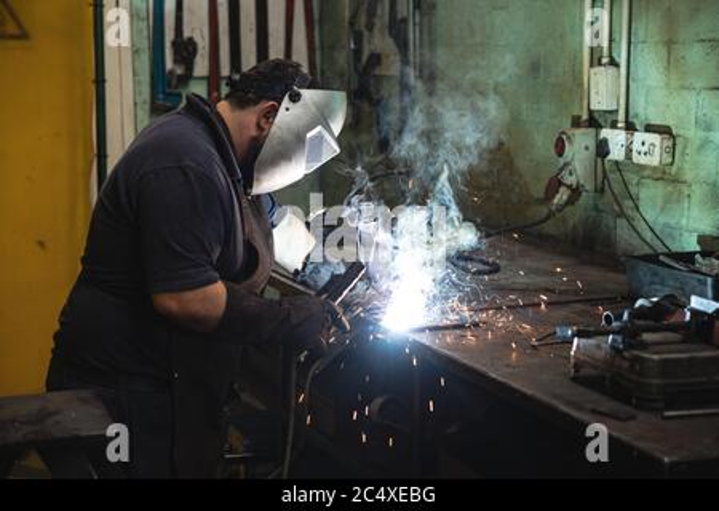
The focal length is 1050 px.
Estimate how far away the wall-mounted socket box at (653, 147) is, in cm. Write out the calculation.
Opposite edges: (630, 149), (674, 149)
Real size ≈ 16.5 cm
Size in pixels = 674 − 630 = 44 px
Depth = focal length × real size ÷ size in pixels = 1050 × 16.5 ÷ 44 = 393.8 cm
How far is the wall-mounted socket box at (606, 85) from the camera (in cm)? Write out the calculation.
Opposite edges: (604, 64), (604, 111)
Real size ≈ 18.6 cm
Size in pixels = 111 − 64 = 47 px
Depth = focal length × real size ÷ size in pixels = 1050 × 18.6 ÷ 47 = 415.5 cm
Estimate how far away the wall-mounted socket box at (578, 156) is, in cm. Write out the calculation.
Opposite edges: (585, 127), (585, 191)
Real size ≈ 26.3 cm
Size in pixels = 191 − 127 = 64 px
Depth = focal length × real size ÷ size in pixels = 1050 × 26.3 ÷ 64 = 431.5 cm
